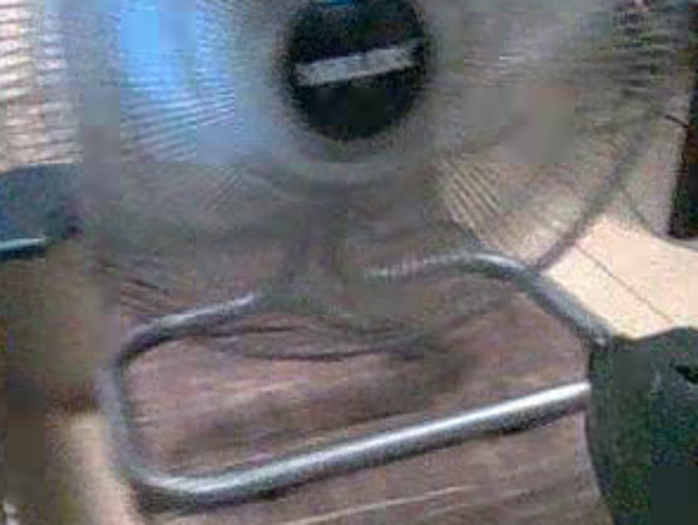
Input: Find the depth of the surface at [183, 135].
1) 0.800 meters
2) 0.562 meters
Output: 2)
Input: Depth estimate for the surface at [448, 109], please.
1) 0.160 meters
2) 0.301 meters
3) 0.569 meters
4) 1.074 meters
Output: 3)
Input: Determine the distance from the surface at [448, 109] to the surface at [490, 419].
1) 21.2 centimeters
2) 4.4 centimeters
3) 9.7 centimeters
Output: 1)
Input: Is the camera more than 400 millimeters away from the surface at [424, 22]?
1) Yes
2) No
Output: 1)
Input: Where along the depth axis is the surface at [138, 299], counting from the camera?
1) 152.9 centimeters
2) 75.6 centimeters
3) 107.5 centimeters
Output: 2)
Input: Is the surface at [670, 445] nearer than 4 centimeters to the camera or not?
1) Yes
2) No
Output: 2)
